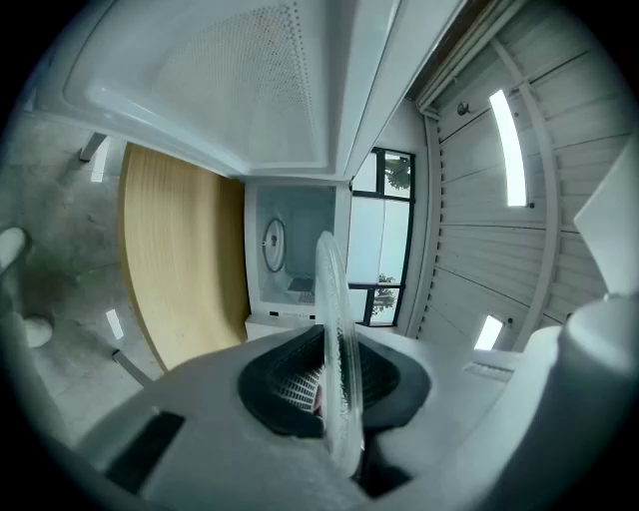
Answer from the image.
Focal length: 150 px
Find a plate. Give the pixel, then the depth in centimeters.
(336, 330), 9.4 cm
